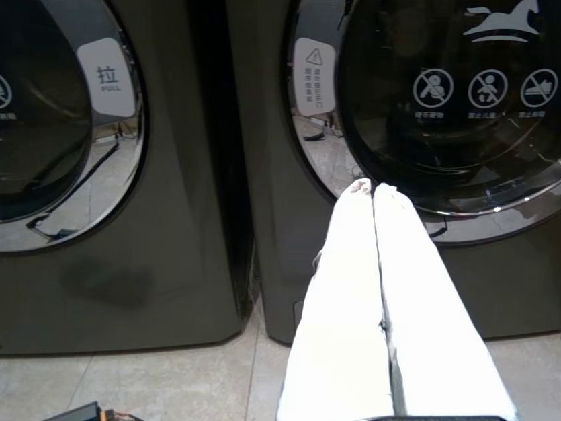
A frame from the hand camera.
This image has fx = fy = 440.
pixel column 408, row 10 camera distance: 523mm
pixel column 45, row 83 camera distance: 607mm
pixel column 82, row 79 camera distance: 598mm
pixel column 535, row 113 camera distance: 586mm
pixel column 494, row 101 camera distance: 578mm
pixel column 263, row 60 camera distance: 567mm
